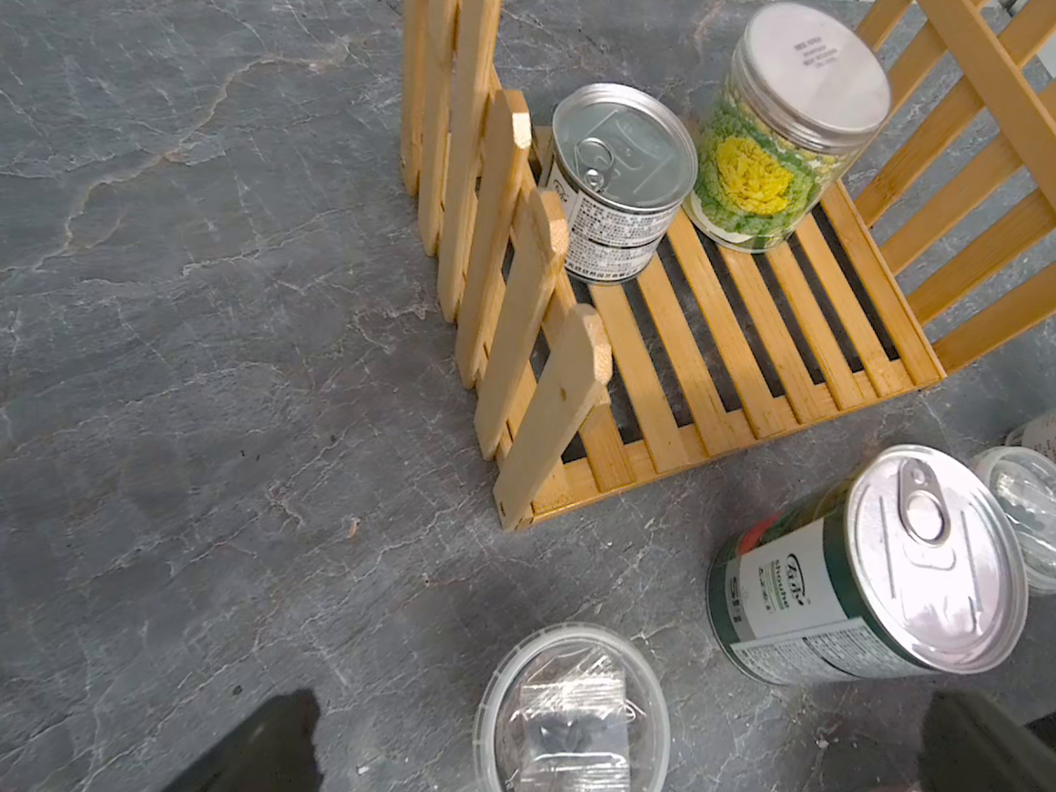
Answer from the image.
how long is the tin can near (874, 583)
Roughly is fine.
about 13cm

Camera distance of the tin can near (874, 583)? Roughly is fine.
about 22cm

